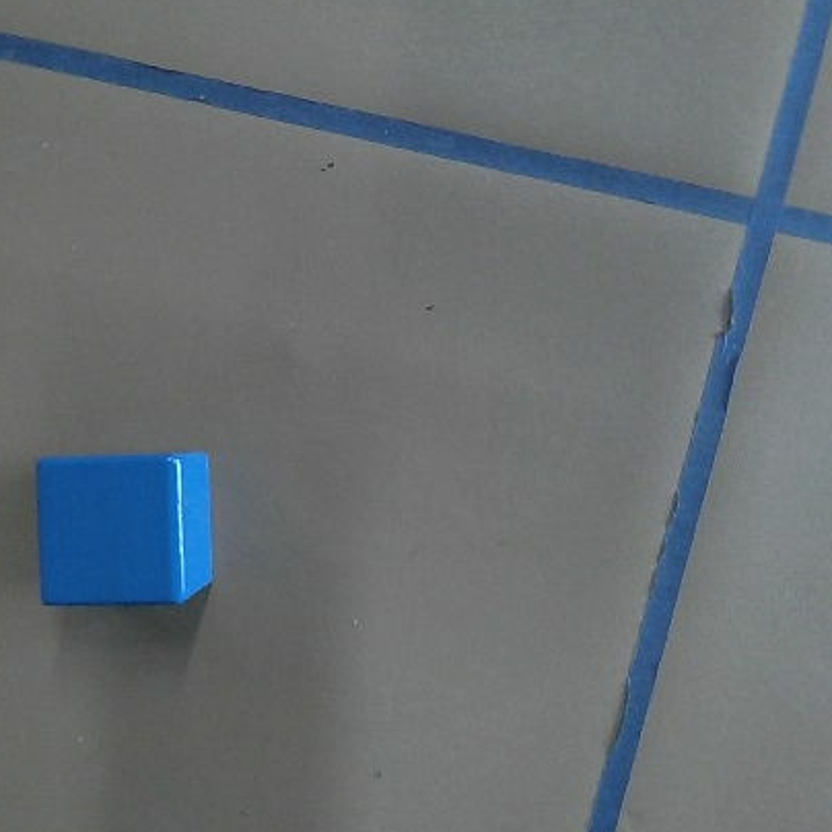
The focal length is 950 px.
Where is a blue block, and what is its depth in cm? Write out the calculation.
Position in the image: (122, 517)
Edges: (122, 456), (127, 605)
Size in pixels = sqrt((127 - 122)**2 + (605 - 456)**2) = 149 px
Actual size ~ 4.9 cm
Distance = focal length * actual size / size in pixels = 950 * 4.9 / 149 = 31.2 cm
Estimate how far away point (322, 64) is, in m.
0.354
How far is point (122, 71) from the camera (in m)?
0.360
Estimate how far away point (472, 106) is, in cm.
35.0
